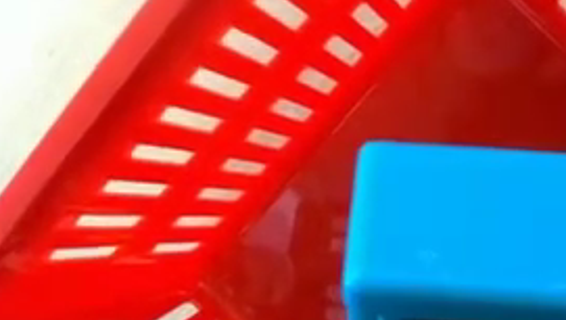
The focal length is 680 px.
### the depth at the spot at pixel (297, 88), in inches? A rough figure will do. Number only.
5

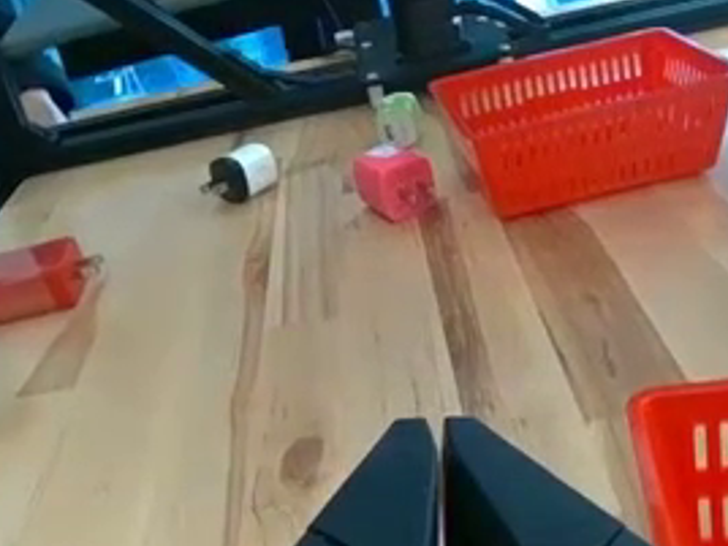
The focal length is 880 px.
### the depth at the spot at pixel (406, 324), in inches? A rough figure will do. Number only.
16

